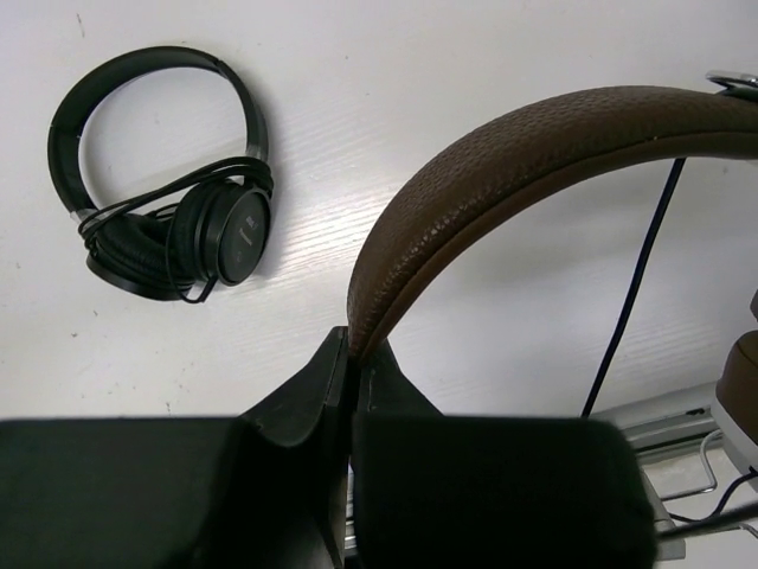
the small all-black headphone/the brown headband farther from lens: small all-black headphone
estimated width of the small all-black headphone (cm): 13.9
